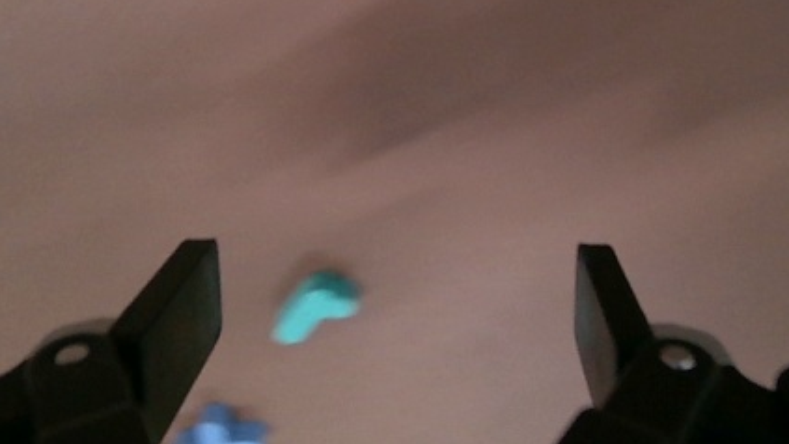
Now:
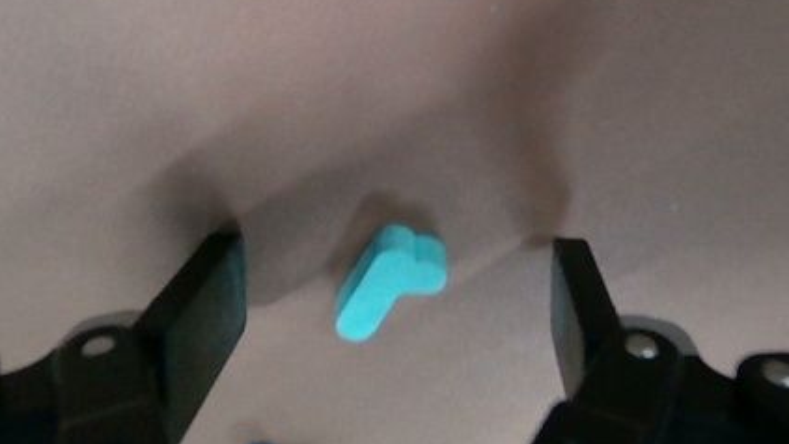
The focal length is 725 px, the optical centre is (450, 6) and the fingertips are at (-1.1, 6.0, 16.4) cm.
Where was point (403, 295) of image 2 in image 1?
[325, 317]
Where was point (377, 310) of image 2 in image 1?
[303, 325]
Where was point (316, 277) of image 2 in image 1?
[257, 303]
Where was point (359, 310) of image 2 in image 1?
[289, 324]
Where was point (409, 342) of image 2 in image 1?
[328, 346]
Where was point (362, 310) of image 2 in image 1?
[292, 325]
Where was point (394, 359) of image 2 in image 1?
[313, 356]
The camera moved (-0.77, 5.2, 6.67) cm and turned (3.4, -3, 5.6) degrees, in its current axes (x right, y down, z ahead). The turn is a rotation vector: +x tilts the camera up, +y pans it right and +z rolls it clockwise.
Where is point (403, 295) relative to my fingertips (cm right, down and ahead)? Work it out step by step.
Same point in image 1: (325, 317)
Lens distortion: small
Corrected for the turn = (325, 317) rotated by (-3.4, 3, -5.6) degrees = (394, 376)
Shift in y = 376 - 295 = 81 px
Pixels from centre = 376 - 6 = 370 px
Depth = (focal length * move down - pixels from centre * move ahead) / shift = (725 * 5.2 - 370 * 6.67) / 81 = (3770 - 2467.9) / 81 = 1302.1 / 81 = 16.1 cm
Right of the camera = (x - centre x) * depth / focal length = (403 - 450) * 16.1 / 725 = -1.0 cm
Down from the camera = (y - centre y) * depth / focal length = (295 - 6) * 16.1 / 725 = 6.4 cm
From the fingertips = (right, down, depth) - fingertips = (-1.0, 6.4, 16.1) - (-1.1, 6.0, 16.4) = (0.1, 0.4, -0.3) cm
Between the fingers? yes
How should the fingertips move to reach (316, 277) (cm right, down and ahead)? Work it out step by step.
Same point in image 1: (257, 303)
Lens distortion: small
Corrected for the turn = (257, 303) rotated by (-3.4, 3, -5.6) degrees = (325, 367)
Shift in y = 367 - 277 = 90 px
Pixels from centre = 367 - 6 = 361 px
Depth = (focal length * move down - pixels from centre * move ahead) / shift = (725 * 5.2 - 361 * 6.67) / 90 = (3770 - 2407.87) / 90 = 1362.13 / 90 = 15.1 cm
Right of the camera = (x - centre x) * depth / focal length = (316 - 450) * 15.1 / 725 = -2.8 cm
Down from the camera = (y - centre y) * depth / focal length = (277 - 6) * 15.1 / 725 = 5.6 cm
From the fingertips = (right, down, depth) - fingertips = (-2.8, 5.6, 15.1) - (-1.1, 6.0, 16.4) = (-1.7, -0.4, -1.3) cm
Between the fingers? yes
